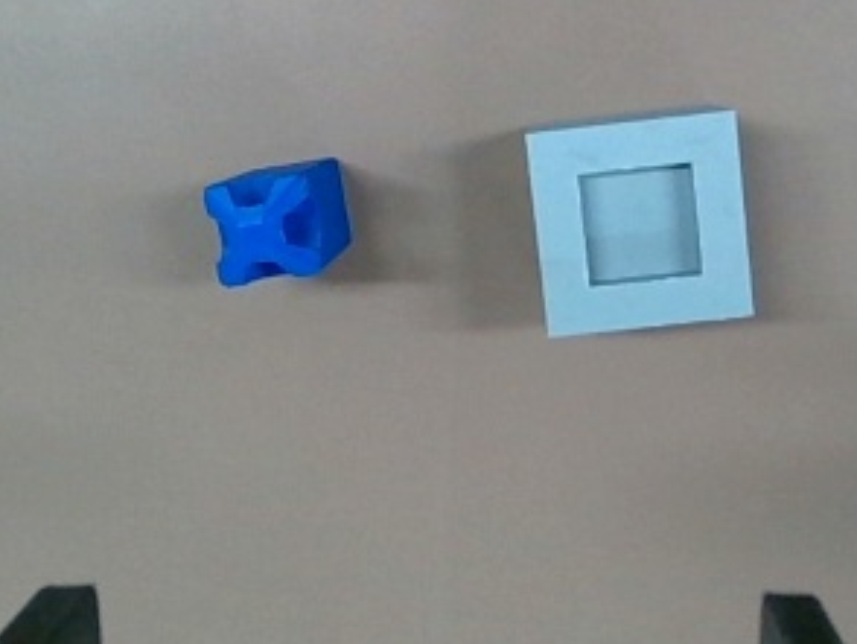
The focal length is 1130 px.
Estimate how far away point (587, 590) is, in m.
0.585
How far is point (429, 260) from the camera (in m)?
0.567
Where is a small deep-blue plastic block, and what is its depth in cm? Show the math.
Pixel: (284, 220)
Edges: (270, 167), (288, 276)
Apparent size = √((288 - 270)² + (276 - 167)²) = 110 px
Actual size ≈ 4.9 cm
Distance from the camera = focal length × actual size / apparent size = 1130 × 4.9 / 110 = 50.3 cm
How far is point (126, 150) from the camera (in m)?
0.562
